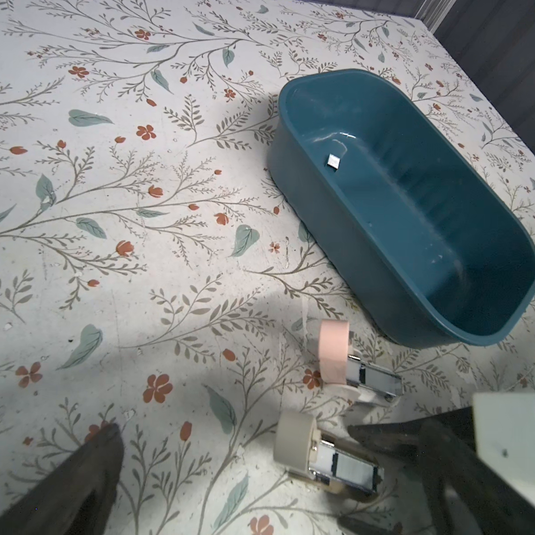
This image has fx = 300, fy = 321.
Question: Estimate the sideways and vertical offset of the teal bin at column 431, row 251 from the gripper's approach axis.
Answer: Right by 6.8 in / down by 1.6 in.

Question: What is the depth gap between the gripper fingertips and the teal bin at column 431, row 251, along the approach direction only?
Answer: About 8.9 in.

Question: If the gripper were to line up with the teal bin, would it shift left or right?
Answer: Right.

